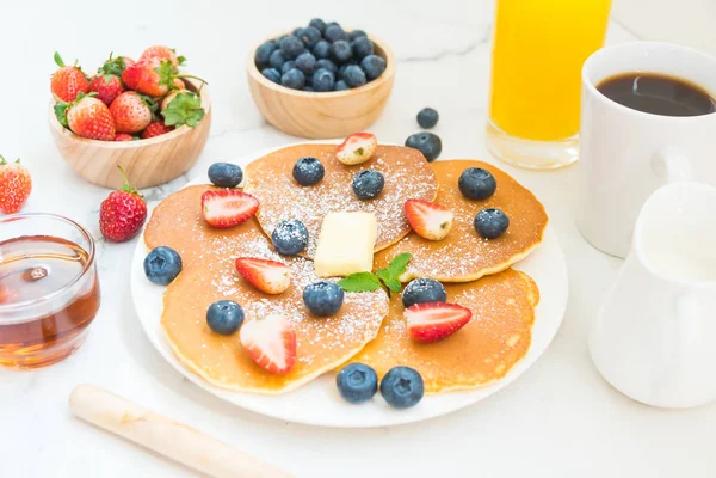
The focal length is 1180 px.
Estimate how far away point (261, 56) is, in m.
0.868
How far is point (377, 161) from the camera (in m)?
0.801
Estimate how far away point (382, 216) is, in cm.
75.7
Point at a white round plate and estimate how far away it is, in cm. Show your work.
Position in the image: (323, 386)
Endpoints: (170, 361), (553, 336)
Span in pixels = sqrt((553 - 170)^2 + (361 - 336)^2) = 384 px
Physical span ≈ 21.2 cm
Distance from the camera = focal length * physical span / span in pixels = 1180 * 21.2 / 384 = 65.1 cm
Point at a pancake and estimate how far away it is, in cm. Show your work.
Position in the image: (257, 305)
Endpoints: (144, 236), (340, 362)
Span in pixels = sqrt((340 - 144)^2 + (362 - 236)^2) = 233 px
Physical span ≈ 13.7 cm
Distance from the camera = focal length * physical span / span in pixels = 1180 * 13.7 / 233 = 69.4 cm
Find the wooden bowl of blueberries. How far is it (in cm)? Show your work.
Position in the image: (321, 80)
Endpoints: (248, 83), (394, 77)
Span in pixels = sqrt((394 - 248)^2 + (83 - 77)^2) = 146 px
Physical span ≈ 10.5 cm
Distance from the camera = focal length * physical span / span in pixels = 1180 * 10.5 / 146 = 84.9 cm
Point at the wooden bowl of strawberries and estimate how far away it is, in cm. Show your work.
Position in the image: (130, 118)
Endpoints: (49, 121), (210, 116)
Span in pixels = sqrt((210 - 49)^2 + (121 - 116)^2) = 161 px
Physical span ≈ 11.0 cm
Distance from the camera = focal length * physical span / span in pixels = 1180 * 11.0 / 161 = 80.6 cm
